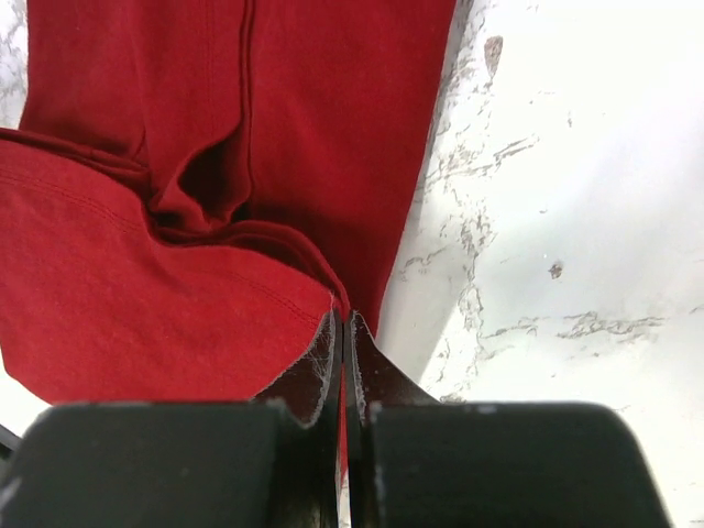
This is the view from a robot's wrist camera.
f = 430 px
Give the horizontal direction the marble at pixel (546,283) has to move in to be centred in the image.
[1] left
[2] right
-> [1] left
Could you check if the marble at pixel (546,283) is to the left or right of the red cloth at pixel (213,156) in this image?
[1] left
[2] right
-> [2] right
Down or up in the picture: which way must the red cloth at pixel (213,156) go to end up at the marble at pixel (546,283)?
[1] up
[2] down
-> [2] down
If we drive the gripper forward 50 mm, do the fingertips go past the point where they'd be even with the marble at pixel (546,283)?
[1] No
[2] Yes
-> [2] Yes
Is the gripper's fingertip position past the red cloth at pixel (213,156) after moving 50 mm forward?
[1] No
[2] Yes
-> [1] No
